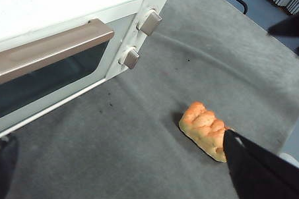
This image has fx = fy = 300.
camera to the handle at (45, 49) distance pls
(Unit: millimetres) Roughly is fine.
264 mm
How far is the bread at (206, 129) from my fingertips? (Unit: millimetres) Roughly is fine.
390 mm
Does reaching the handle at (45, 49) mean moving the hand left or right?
left
